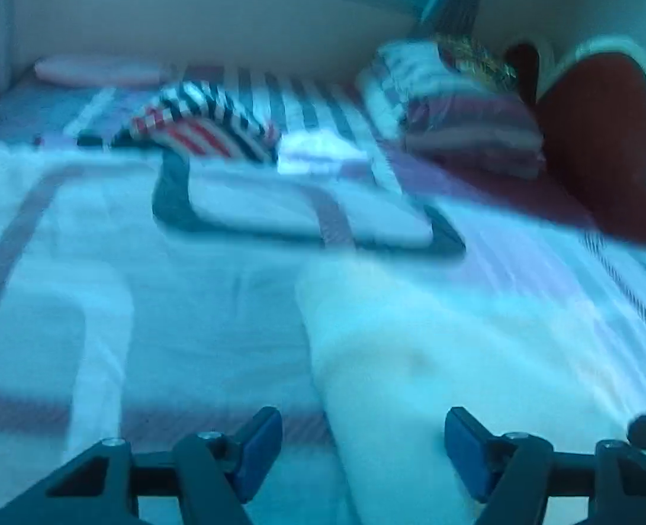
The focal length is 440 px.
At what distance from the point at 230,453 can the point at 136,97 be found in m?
1.362

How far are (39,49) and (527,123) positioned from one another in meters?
1.840

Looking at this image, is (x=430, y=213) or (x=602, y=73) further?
(x=602, y=73)

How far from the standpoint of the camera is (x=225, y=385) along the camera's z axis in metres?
0.207

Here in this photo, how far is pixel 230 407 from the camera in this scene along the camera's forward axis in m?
0.197

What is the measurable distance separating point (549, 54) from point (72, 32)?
6.167ft

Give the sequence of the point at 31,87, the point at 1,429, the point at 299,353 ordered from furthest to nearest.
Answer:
the point at 31,87
the point at 299,353
the point at 1,429

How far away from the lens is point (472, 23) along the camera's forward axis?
1.638m

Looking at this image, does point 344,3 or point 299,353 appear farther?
point 344,3

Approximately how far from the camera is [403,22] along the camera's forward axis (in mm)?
1672

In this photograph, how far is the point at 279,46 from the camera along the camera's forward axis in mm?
1646

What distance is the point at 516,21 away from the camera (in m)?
1.652

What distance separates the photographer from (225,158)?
752 millimetres

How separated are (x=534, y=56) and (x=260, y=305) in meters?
1.811

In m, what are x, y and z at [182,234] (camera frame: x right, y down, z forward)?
(-0.095, -0.020, 0.287)

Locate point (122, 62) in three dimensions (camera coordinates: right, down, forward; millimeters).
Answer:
(-745, -750, 1391)

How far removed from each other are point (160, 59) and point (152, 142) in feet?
3.529

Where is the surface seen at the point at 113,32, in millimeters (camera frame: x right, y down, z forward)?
(-836, -924, 1431)

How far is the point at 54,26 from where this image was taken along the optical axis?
132.8 centimetres

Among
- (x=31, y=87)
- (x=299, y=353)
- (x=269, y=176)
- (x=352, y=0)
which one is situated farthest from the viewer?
(x=352, y=0)

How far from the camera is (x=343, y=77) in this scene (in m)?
1.770

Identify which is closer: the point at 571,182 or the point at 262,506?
the point at 262,506

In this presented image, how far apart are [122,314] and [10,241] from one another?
0.113m
